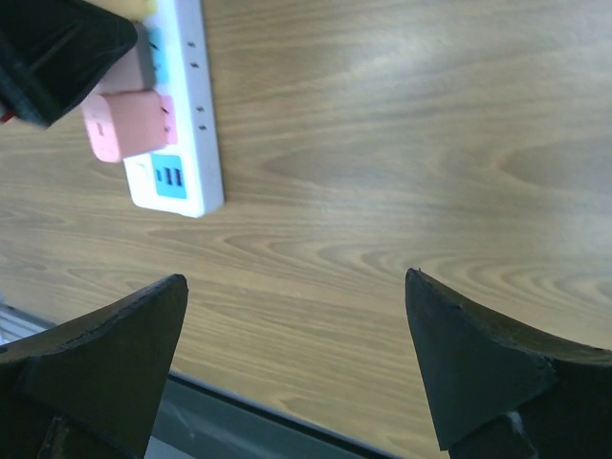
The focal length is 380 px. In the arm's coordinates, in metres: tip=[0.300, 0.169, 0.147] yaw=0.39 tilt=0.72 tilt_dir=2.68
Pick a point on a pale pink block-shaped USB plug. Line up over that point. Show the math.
Pale pink block-shaped USB plug: pixel (124, 123)
Going straight down, the gripper lands at: (391, 206)
Gap right in the image ≈ -0.155 m
Gap up in the image ≈ 0.053 m
Image right, in the arm's axes = (cos(yaw), sin(yaw)) = (cos(0.39), sin(0.39)) = (0.925, 0.380)
Image up, in the arm's axes = (-sin(yaw), cos(yaw)) = (-0.380, 0.925)
Move = gap right · image right + gap up · image up = -0.155 · (0.925, 0.380) + 0.053 · (-0.380, 0.925) = (-0.164, -0.010) m
Goal = tip + move = (0.300, 0.169) + (-0.164, -0.010) = (0.136, 0.159) m
Length of the move = √((-0.164)² + (-0.010)²) = 0.164 m
Lined up to begin with (within 0.02 m)? 0.164 ≥ 0.02, so no
